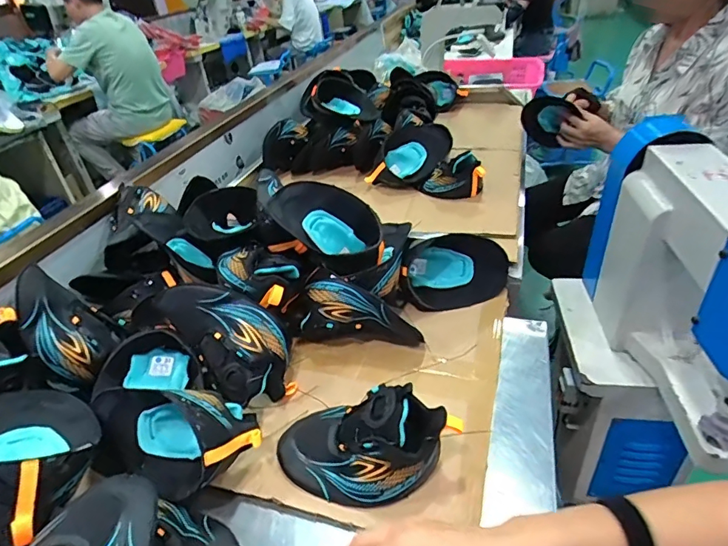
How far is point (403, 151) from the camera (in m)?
1.040
